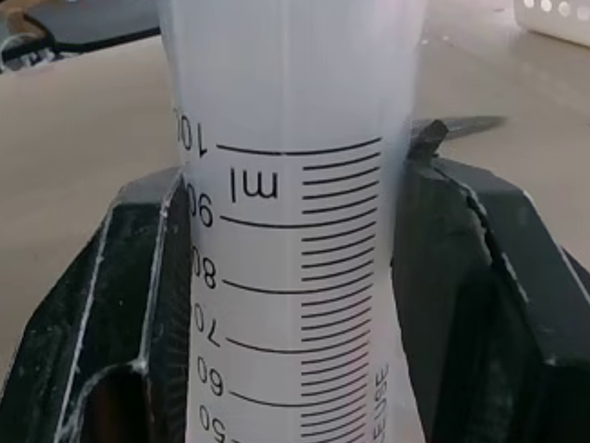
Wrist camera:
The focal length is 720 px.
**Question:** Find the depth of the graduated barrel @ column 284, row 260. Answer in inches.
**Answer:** Looks like 3.6 in.

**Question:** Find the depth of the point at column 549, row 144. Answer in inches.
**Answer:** Looks like 14.5 in.

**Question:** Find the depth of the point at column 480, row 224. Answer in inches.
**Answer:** Looks like 2.9 in.

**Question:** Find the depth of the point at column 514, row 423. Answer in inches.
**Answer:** Looks like 2.7 in.

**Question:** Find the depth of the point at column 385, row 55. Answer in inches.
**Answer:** Looks like 3.3 in.

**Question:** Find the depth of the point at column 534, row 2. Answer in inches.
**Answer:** Looks like 18.8 in.

